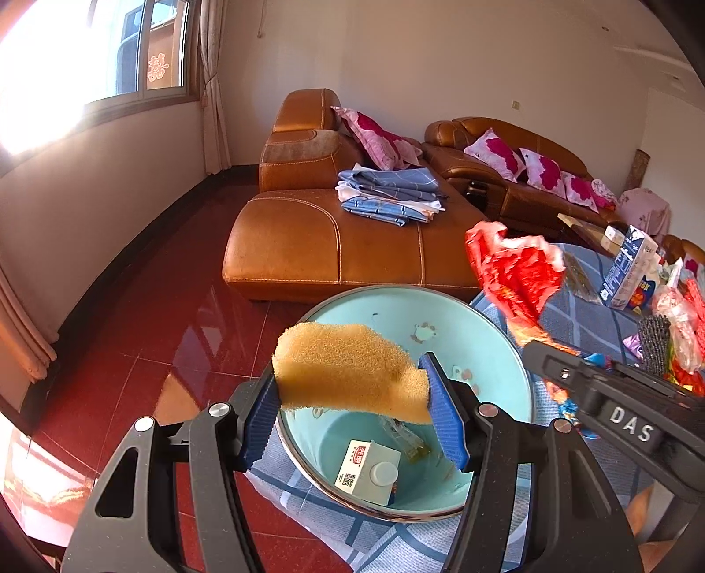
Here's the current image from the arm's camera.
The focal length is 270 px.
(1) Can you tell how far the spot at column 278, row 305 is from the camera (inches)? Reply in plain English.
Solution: The camera is separated from the spot at column 278, row 305 by 43.1 in.
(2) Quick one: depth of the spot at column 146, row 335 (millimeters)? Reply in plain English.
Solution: Looking through the camera, the spot at column 146, row 335 is about 890 mm away.
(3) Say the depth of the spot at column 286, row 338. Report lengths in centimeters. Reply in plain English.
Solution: Along the camera's viewing axis, the spot at column 286, row 338 is 10.7 cm out.
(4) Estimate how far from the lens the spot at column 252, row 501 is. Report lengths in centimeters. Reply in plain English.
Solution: The spot at column 252, row 501 is at a depth of 52.1 cm.
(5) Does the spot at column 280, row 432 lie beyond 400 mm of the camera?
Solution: No
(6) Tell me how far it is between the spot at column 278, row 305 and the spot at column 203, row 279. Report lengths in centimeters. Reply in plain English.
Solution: Measured in 3D, the distance from the spot at column 278, row 305 to the spot at column 203, row 279 is 46.1 cm.
